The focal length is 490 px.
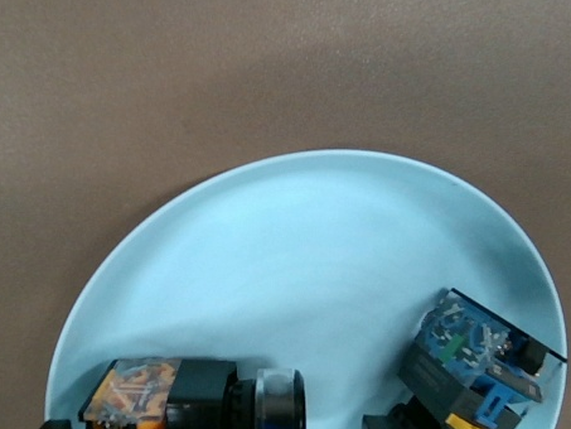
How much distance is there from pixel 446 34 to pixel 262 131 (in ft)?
0.231

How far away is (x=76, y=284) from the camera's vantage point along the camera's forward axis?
0.163 m

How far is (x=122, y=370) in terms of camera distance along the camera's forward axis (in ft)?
0.530

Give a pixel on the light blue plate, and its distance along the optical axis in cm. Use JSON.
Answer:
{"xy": [310, 250], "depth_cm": 17.7}

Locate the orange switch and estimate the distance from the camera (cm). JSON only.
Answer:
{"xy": [190, 427], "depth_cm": 14.1}

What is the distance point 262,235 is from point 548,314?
0.108 m

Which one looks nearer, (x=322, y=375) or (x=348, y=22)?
(x=348, y=22)

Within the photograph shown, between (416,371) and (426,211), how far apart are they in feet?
0.197

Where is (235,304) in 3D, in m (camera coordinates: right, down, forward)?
(-0.019, 0.033, 0.176)

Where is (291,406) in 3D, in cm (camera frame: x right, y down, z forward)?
(0.2, 5.9, 14.7)

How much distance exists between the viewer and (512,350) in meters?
0.166

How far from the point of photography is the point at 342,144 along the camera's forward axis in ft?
0.567

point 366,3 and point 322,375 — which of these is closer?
point 366,3

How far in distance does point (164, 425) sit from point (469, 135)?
0.469 ft

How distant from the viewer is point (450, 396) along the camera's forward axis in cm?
16.5

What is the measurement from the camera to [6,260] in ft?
0.512

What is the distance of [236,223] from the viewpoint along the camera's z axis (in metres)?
0.170

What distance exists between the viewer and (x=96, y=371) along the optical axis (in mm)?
165
